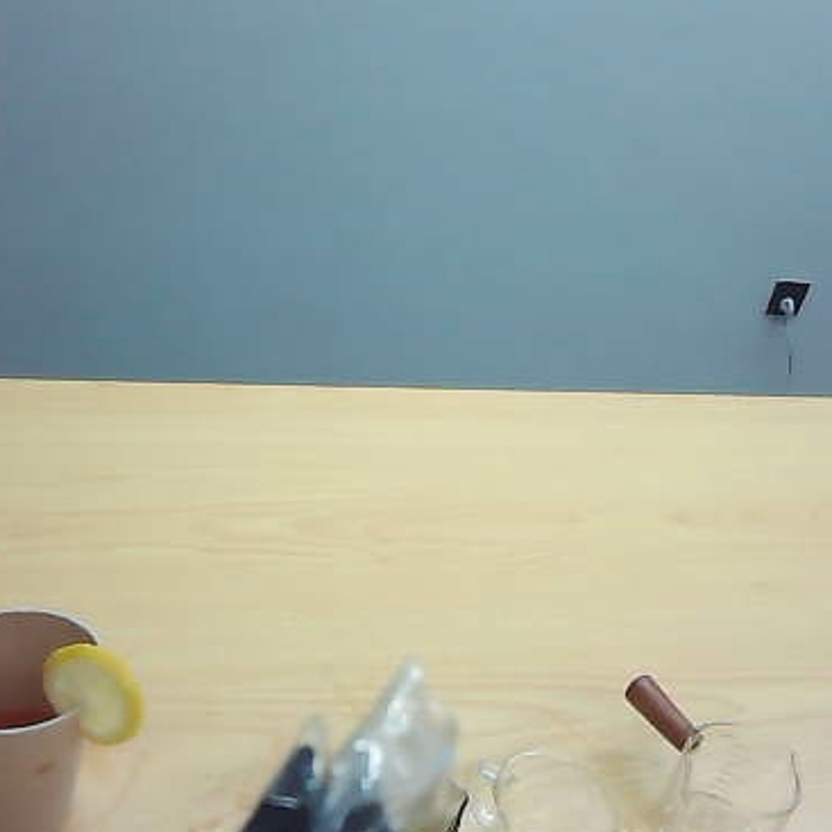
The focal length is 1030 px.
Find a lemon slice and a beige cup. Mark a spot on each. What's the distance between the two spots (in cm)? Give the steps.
Lemon slice: pixel (91, 681), depth: about 43.5 cm
Beige cup: pixel (5, 749), depth: about 42.9 cm
Difference across the image: about 4.3 cm
Depth difference = 43.5 - 42.9 = 0.6 cm
Straight-line distance = sqrt(difference across the image^2 + depth difference^2) = sqrt(4.3^2 + 0.6^2) = 4.3 cm
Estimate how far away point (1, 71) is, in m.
1.677
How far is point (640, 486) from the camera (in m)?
0.849
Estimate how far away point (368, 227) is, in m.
2.011
